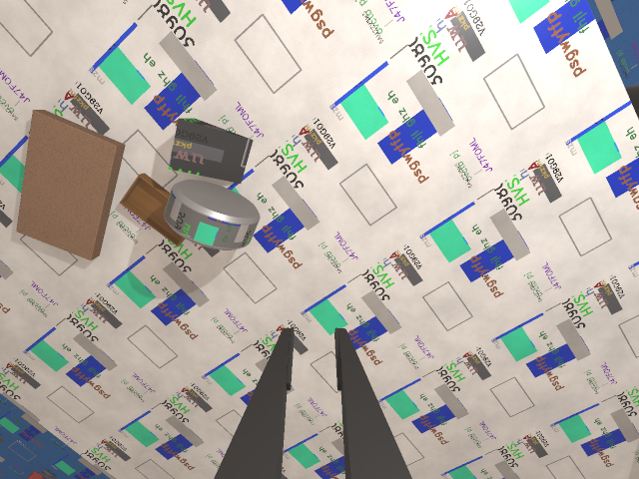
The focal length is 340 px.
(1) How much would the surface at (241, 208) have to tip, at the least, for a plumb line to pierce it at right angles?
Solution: 90 degrees
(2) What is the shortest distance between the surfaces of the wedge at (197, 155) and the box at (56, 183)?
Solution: 0.062 meters
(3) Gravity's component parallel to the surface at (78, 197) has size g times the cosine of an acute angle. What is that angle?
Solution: 90 degrees
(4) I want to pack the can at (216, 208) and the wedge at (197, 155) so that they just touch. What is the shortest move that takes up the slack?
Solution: 0.006 meters
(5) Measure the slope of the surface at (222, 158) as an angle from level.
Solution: 32 degrees
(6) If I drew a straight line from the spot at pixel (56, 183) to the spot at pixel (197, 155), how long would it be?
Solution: 0.159 meters
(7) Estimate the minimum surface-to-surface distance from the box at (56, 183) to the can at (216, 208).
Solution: 0.077 meters
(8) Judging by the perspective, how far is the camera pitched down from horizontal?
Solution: 70 degrees
